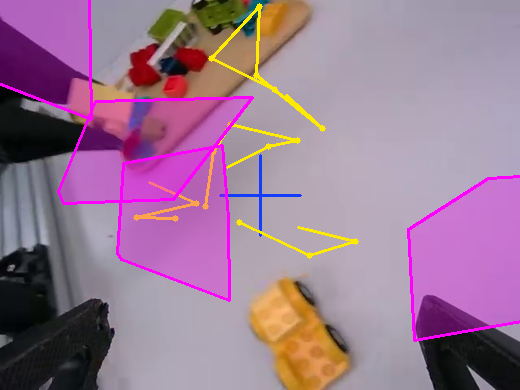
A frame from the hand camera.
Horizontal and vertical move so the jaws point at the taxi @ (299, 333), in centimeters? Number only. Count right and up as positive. 3.3, -15.4
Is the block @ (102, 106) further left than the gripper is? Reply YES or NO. YES
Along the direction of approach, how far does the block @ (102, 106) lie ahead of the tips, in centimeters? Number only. 11.3
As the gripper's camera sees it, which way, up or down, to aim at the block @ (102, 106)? up
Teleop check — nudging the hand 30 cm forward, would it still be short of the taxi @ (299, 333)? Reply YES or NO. NO
